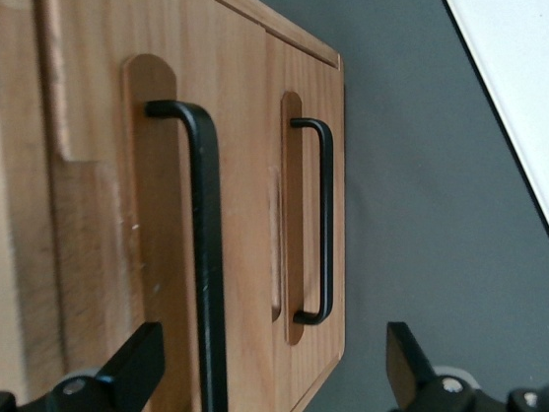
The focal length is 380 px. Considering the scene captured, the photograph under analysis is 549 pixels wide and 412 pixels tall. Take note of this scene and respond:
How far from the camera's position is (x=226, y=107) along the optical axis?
0.734 ft

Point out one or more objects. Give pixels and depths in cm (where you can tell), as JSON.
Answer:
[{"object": "beige tray", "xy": [537, 81], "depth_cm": 31.4}, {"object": "matching handle", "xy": [324, 220], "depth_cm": 30.6}, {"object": "long black wire handle", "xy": [207, 258]}]

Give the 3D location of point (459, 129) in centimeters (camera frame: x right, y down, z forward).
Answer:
(17.7, -7.3, 35.2)

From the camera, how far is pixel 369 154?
401 mm

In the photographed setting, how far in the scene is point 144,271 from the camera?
6.89 inches

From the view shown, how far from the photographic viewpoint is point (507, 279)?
1.139 feet

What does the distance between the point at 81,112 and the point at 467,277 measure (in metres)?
0.359

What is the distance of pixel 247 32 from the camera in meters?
0.243

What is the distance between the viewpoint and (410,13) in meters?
0.361

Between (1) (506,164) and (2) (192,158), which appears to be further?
(1) (506,164)

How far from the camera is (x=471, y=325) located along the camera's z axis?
367mm

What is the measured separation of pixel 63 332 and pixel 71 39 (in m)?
0.110

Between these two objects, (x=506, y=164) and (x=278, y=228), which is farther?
(x=506, y=164)

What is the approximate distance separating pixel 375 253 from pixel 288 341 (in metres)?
0.154

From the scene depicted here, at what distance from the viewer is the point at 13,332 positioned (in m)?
0.135

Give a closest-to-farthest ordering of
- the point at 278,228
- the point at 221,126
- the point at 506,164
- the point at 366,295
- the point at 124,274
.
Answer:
the point at 124,274 → the point at 221,126 → the point at 278,228 → the point at 506,164 → the point at 366,295

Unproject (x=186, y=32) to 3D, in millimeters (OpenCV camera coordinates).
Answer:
(-45, -90, 195)

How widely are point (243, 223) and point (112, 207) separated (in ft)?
0.315
